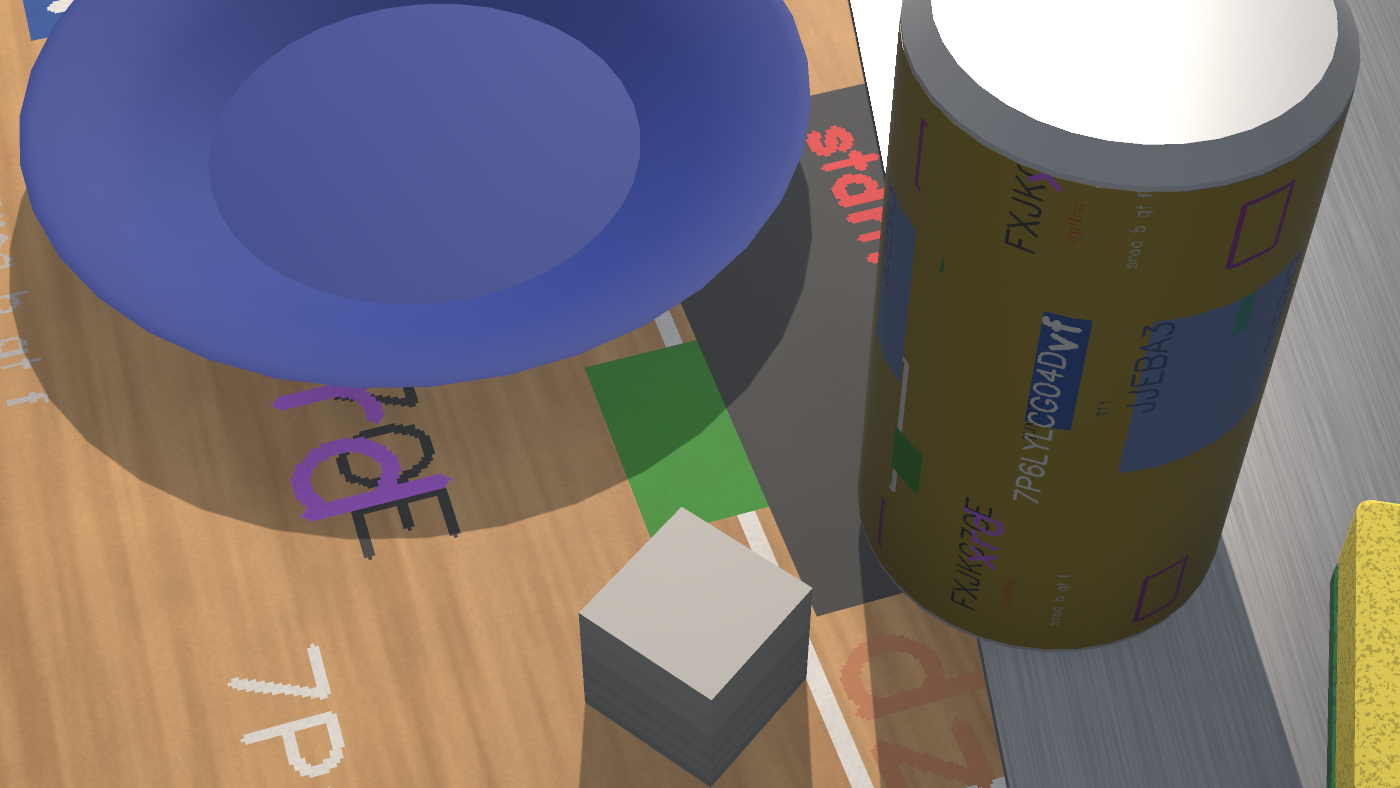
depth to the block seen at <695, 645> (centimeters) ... 36.9
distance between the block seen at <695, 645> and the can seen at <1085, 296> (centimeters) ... 9.1
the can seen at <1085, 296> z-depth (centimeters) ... 32.4
